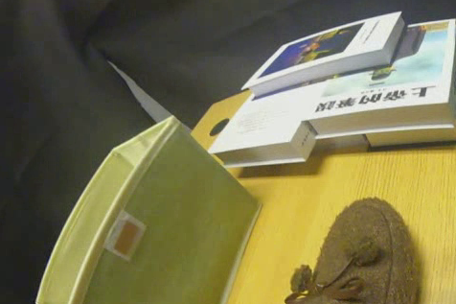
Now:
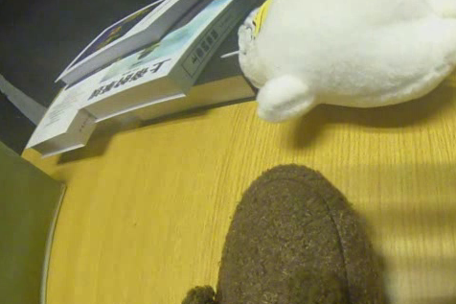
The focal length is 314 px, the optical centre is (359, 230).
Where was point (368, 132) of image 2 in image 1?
out of view
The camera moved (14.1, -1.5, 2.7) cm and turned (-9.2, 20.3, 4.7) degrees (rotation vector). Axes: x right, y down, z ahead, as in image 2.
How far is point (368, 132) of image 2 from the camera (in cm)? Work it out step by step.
Same point in image 1: out of view, so can't triangulate
Depth ≈ 23.8 cm
